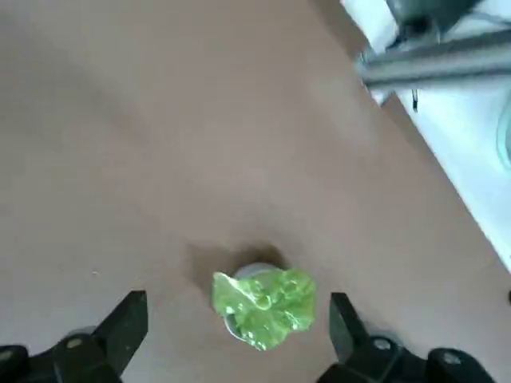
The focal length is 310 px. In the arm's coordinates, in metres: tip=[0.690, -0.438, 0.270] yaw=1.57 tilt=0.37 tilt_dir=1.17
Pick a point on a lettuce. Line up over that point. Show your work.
Lettuce: at (263, 307)
Going straight down, the gripper lands at: (183, 183)
Gap right in the picture ≈ 0.086 m
Gap up in the picture ≈ -0.162 m
Picture right, in the arm's axes = (cos(yaw), sin(yaw)) = (cos(1.57), sin(1.57)) = (0.001, 1.000)
Picture up, in the arm's axes = (-sin(yaw), cos(yaw)) = (-1.000, 0.001)
Move = gap right · picture right + gap up · picture up = 0.086 · (0.001, 1.000) + (-0.162) · (-1.000, 0.001) = (0.162, 0.086) m
New position = tip + move = (0.690, -0.438) + (0.162, 0.086) = (0.852, -0.352) m
Distance to move = √(0.162² + 0.086²) = 0.183 m
Lined up to begin with (within 0.02 m)? 0.183 ≥ 0.02, so no
